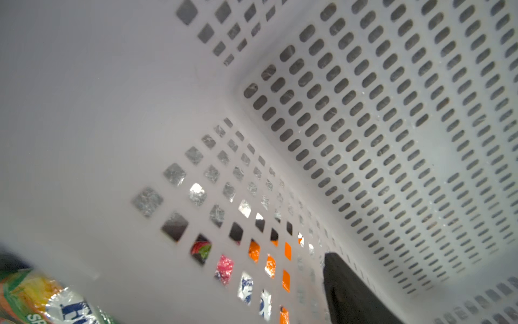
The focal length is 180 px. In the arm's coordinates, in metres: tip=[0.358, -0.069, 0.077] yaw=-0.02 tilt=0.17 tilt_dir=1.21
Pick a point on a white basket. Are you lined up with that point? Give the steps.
White basket: pixel (429, 159)
Where the gripper would land: (261, 262)
Offset right in the picture ≈ 0.133 m
Offset up in the picture ≈ 0.035 m
Picture right, in the arm's axes = (cos(yaw), sin(yaw)) = (cos(-0.02), sin(-0.02)) = (1.000, -0.020)
Picture up, in the arm's axes = (-sin(yaw), cos(yaw)) = (0.020, 1.000)
Move = offset right × picture right + offset up × picture up = 0.133 × (1.000, -0.020) + 0.035 × (0.020, 1.000) = (0.134, 0.032) m
Goal = tip + move = (0.358, -0.069) + (0.134, 0.032) = (0.492, -0.037) m
Length of the move = √(0.134² + 0.032²) = 0.138 m
Lined up (within 0.02 m)? 0.138 ≥ 0.02, so no
